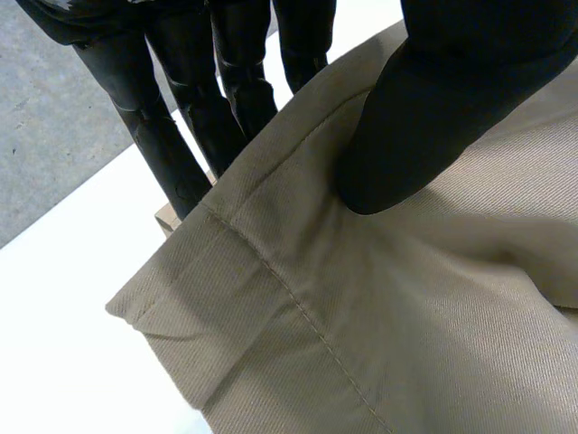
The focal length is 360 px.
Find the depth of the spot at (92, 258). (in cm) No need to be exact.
I'd say 42 cm.
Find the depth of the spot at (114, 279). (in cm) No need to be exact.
I'd say 38 cm.
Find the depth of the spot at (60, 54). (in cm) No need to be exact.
I'd say 54 cm.
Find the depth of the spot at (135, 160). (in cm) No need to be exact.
I'd say 57 cm.
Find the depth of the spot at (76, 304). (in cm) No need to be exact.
I'd say 37 cm.
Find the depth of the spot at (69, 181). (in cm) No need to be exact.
I'd say 60 cm.
